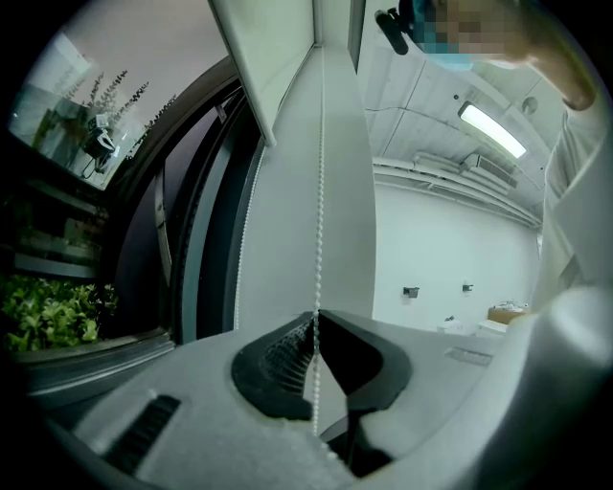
Comparing point [182, 296] with point [420, 255], the object at greater depth is point [420, 255].
The depth at point [242, 239] is 23.6 cm.
Between point [373, 187] and point [413, 298], the object deeper in the scene is point [413, 298].
